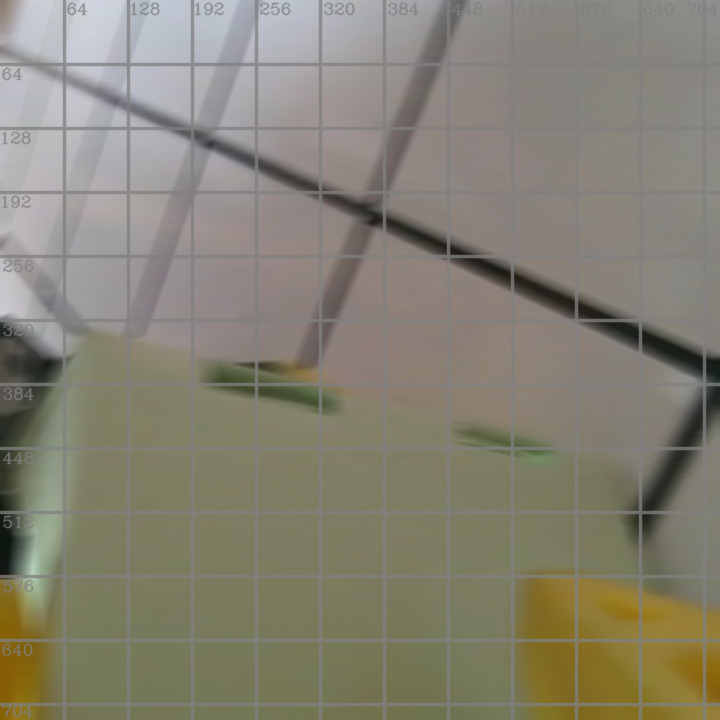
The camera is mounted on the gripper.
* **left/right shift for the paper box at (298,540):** right 0.003m
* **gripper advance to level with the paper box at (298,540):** 0.010m
